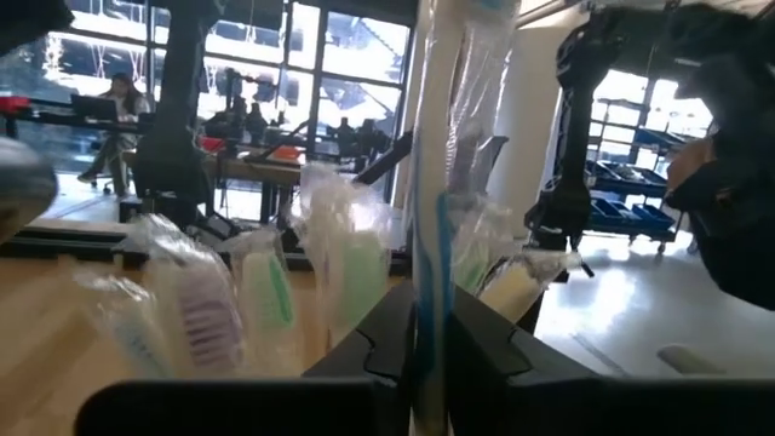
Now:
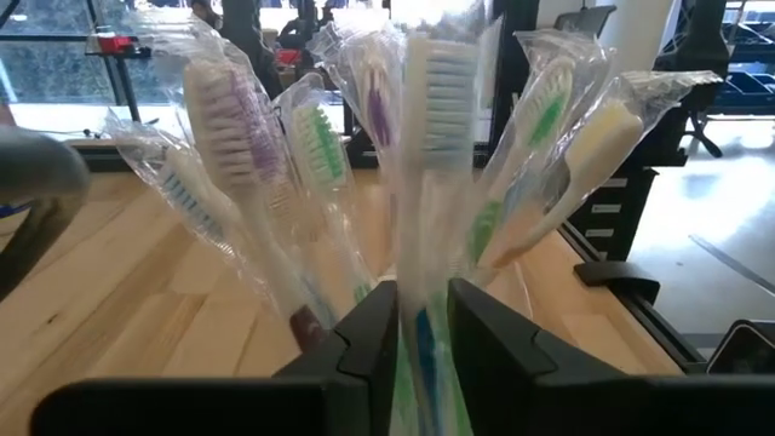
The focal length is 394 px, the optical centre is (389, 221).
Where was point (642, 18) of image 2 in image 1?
[528, 147]
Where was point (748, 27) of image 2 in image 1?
[604, 165]
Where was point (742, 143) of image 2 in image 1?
[609, 255]
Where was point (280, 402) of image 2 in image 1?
on the gripper
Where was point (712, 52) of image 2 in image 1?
[578, 193]
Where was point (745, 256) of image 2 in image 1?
[613, 352]
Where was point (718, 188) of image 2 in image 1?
[592, 295]
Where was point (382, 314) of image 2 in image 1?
on the gripper
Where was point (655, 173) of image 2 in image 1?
[543, 287]
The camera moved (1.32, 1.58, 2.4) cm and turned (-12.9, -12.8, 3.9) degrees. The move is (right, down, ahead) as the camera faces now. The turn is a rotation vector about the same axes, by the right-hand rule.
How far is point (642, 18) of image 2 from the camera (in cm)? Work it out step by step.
Match in image 1: (528, 147)
Lens distortion: small
With the camera's turn undone = (528, 147) rotated by (12.9, 12.8, -3.9) degrees = (644, 19)
Shift in x = 644 - 642 = 2 px, too small to triangulate
Estimated depth ≈ 333.7 cm
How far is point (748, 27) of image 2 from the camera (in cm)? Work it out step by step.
Match in image 1: (604, 165)
Lens distortion: small
With the camera's turn undone = (604, 165) rotated by (12.9, 12.8, -3.9) degrees = (750, 28)
Shift in x = 750 - 748 = 2 px, too small to triangulate
Estimated depth ≈ 317.3 cm
